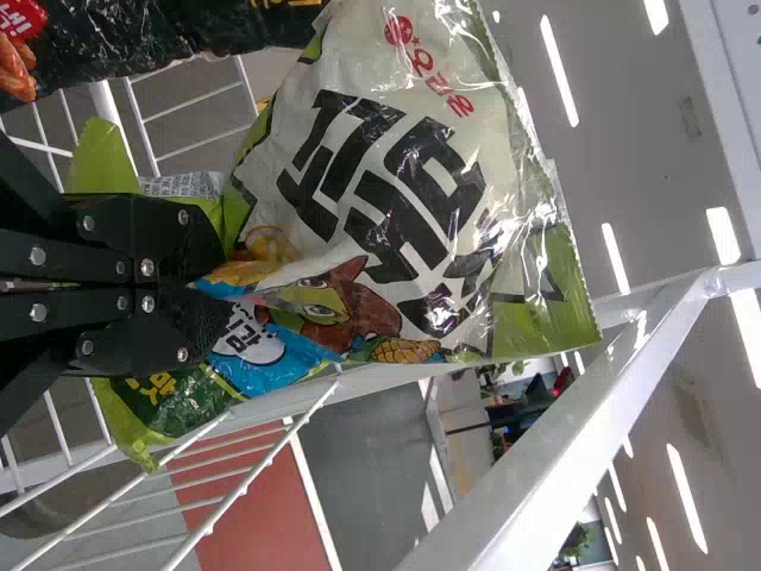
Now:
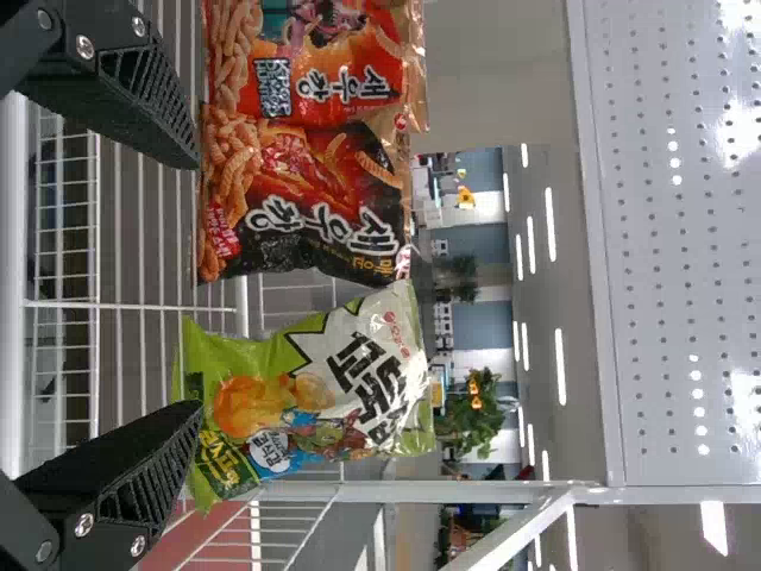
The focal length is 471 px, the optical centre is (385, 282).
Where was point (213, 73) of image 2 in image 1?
out of view
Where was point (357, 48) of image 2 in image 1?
out of view
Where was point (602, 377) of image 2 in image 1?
[709, 86]
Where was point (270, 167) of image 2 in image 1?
out of view
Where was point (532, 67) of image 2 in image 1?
out of view
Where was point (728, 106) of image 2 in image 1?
out of view
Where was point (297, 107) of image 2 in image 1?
out of view
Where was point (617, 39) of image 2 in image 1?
out of view
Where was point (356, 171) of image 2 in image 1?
out of view
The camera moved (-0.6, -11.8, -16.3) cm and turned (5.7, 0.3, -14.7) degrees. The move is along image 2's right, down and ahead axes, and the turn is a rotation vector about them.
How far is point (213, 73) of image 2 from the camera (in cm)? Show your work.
Match in image 1: out of view, so can't triangulate
Depth by eye ≈ 43.4 cm
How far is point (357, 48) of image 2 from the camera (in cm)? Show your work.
Match in image 1: out of view, so can't triangulate
Depth by eye ≈ 42.8 cm
